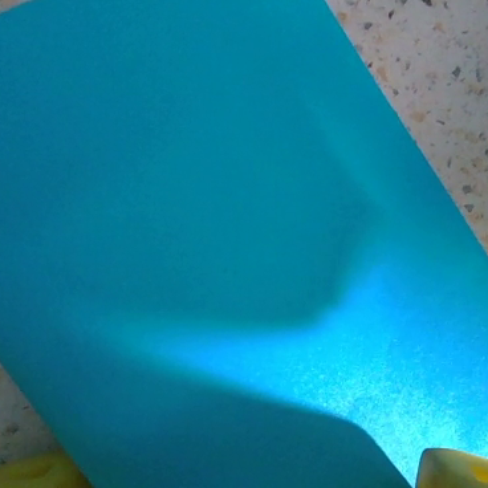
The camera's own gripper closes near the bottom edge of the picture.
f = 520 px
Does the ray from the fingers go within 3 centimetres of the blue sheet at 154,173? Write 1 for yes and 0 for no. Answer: 0
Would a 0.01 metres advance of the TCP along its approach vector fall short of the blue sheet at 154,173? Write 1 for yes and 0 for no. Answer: 1
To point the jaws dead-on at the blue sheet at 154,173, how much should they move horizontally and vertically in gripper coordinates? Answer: 1.9 centimetres to the left, then 4.9 centimetres up
